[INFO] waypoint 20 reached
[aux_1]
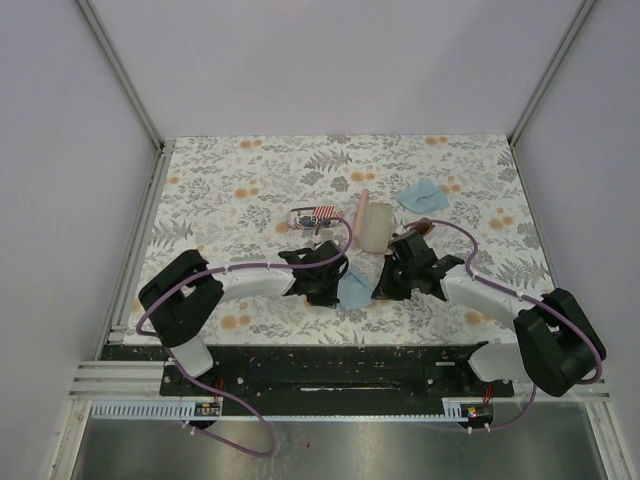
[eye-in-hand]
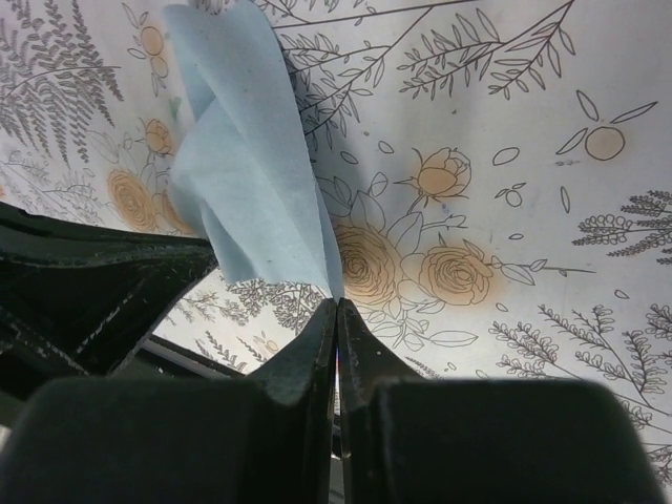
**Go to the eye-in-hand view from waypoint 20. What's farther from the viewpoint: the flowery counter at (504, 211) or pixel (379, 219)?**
pixel (379, 219)

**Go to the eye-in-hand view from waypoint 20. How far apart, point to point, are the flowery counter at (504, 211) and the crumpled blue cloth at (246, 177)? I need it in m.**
about 0.10m

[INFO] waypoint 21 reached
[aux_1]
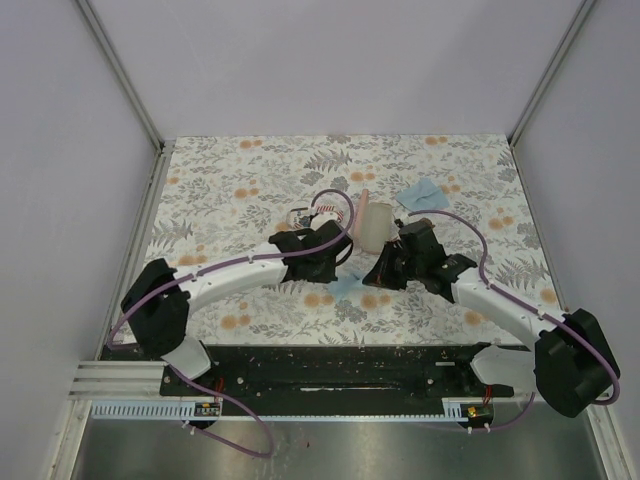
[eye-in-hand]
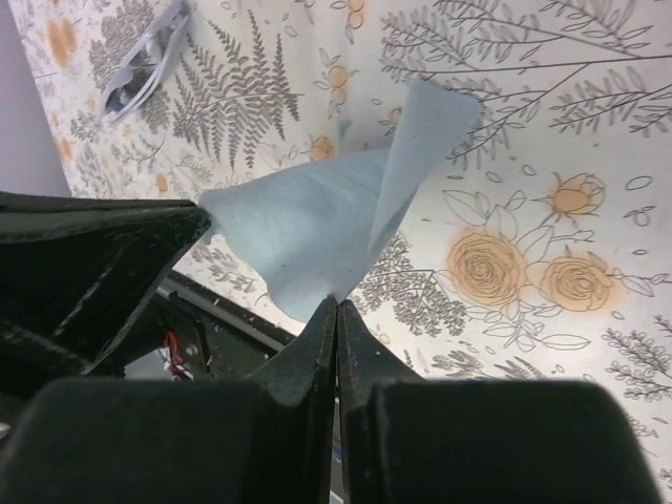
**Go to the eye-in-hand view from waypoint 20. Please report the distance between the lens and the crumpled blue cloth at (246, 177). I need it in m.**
about 0.17m

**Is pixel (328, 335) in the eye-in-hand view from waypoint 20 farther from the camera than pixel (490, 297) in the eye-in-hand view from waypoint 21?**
no

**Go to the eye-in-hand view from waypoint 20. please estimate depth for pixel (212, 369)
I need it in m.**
about 0.29m

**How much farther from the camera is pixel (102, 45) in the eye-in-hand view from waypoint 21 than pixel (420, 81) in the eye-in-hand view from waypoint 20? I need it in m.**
0.25m

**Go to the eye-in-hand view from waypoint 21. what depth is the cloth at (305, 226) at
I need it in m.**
about 0.17m

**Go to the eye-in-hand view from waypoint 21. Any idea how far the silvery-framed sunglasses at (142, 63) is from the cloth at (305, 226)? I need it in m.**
about 0.23m

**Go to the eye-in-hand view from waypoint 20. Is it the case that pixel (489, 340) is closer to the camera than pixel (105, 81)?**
yes

